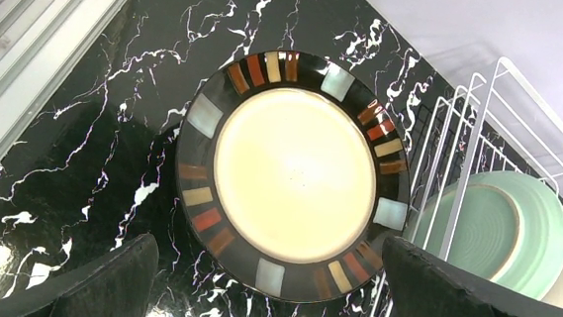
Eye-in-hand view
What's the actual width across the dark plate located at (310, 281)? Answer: 22 cm
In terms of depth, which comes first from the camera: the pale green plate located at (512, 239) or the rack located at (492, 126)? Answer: The pale green plate
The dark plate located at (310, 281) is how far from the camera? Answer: 32 cm
